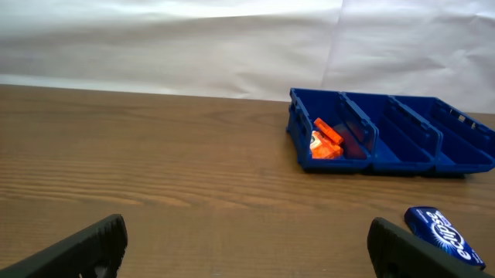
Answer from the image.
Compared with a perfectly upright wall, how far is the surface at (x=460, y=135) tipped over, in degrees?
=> 5 deg
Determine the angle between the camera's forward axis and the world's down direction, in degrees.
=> 58 deg
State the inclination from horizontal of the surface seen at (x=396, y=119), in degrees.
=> 90 deg
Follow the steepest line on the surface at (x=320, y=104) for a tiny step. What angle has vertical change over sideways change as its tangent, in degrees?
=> 87 deg
